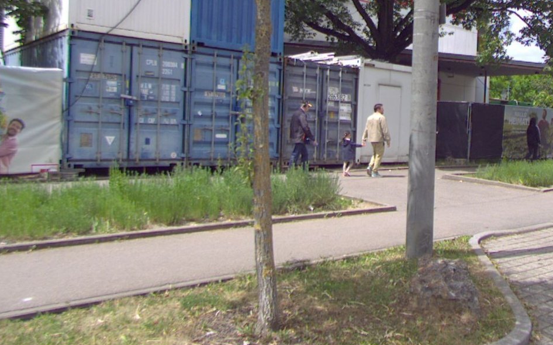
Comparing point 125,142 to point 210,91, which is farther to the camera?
point 210,91

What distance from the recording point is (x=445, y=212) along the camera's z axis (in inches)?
340

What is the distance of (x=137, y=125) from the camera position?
12.6 metres

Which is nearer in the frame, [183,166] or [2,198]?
[2,198]

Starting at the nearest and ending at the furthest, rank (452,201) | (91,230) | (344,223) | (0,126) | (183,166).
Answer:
1. (91,230)
2. (344,223)
3. (452,201)
4. (0,126)
5. (183,166)

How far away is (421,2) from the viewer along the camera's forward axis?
5616mm

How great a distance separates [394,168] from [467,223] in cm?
796

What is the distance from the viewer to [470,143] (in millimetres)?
17991

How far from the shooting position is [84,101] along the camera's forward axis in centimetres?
1198

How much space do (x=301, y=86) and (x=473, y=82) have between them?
26131 mm

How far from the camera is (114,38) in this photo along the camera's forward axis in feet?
39.9

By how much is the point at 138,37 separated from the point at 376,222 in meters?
7.18

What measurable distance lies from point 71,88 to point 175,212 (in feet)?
18.5

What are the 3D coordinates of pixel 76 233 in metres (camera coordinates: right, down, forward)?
(-2.08, 0.60, 6.64)

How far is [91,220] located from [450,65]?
2933 cm

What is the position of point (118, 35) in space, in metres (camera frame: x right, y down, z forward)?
(-3.12, -2.68, 12.22)

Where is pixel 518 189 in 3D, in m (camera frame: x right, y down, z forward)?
(5.03, 0.36, 11.53)

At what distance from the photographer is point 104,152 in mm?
12282

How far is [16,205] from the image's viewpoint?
7028mm

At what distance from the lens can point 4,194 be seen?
7436 millimetres

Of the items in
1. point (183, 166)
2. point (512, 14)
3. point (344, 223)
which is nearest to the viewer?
point (344, 223)

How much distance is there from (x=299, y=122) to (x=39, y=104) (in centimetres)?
499

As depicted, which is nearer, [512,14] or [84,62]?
[84,62]
